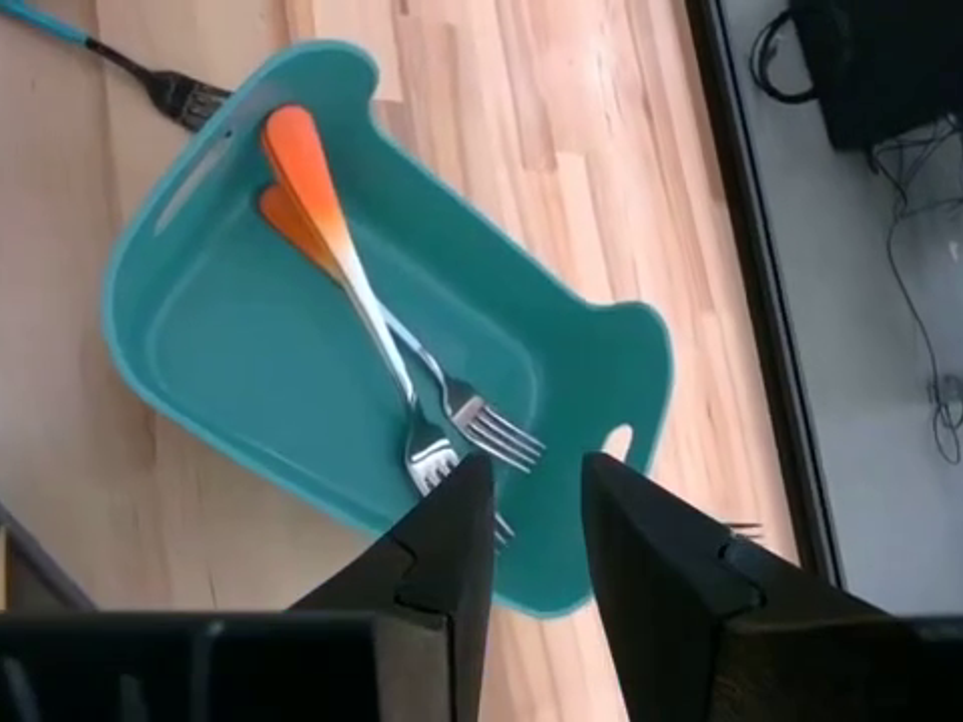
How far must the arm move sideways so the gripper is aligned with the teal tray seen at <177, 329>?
12.9 cm left
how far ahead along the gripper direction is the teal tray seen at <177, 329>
14.2 cm
